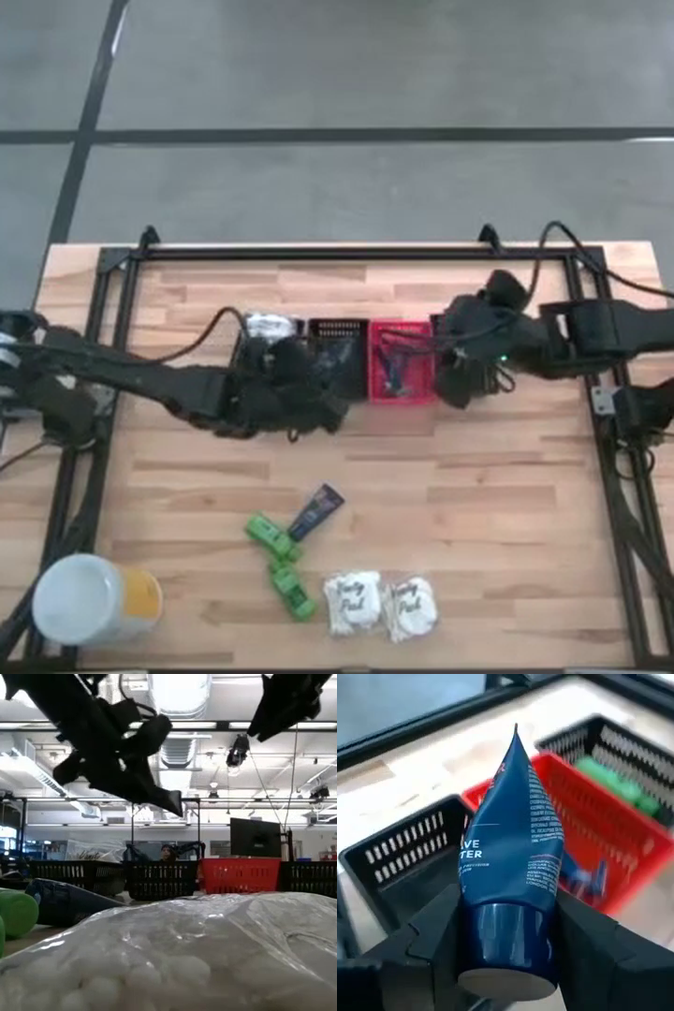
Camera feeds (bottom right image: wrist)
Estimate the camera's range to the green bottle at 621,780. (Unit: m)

Somewhere near 0.347 m.

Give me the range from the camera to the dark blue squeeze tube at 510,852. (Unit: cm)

10.2 cm, roughly.

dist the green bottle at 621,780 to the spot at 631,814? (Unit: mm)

That's roughly 81 mm.

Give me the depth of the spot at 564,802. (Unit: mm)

Looks like 330 mm.

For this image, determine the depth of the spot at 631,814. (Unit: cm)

Its depth is about 28.1 cm.

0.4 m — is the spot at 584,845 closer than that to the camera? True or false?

true

